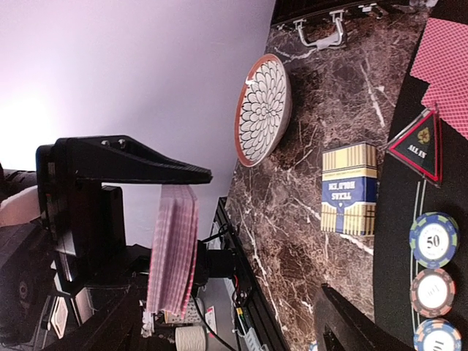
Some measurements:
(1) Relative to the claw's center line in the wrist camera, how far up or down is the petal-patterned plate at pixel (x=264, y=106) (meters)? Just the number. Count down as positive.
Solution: -0.008
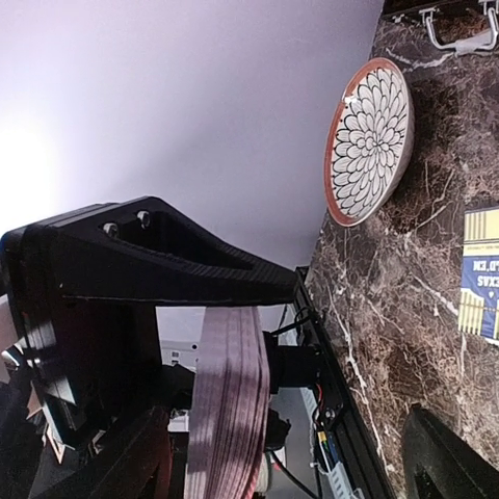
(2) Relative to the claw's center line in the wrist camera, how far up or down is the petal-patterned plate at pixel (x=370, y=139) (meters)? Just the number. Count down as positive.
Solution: -0.029
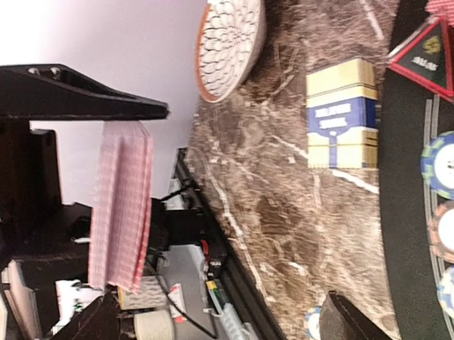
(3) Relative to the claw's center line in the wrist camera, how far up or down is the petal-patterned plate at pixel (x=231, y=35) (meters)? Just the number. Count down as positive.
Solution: -0.074
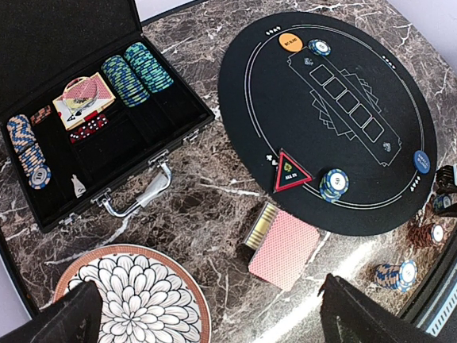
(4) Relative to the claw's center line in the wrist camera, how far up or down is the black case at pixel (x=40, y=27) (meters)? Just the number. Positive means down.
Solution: -0.126
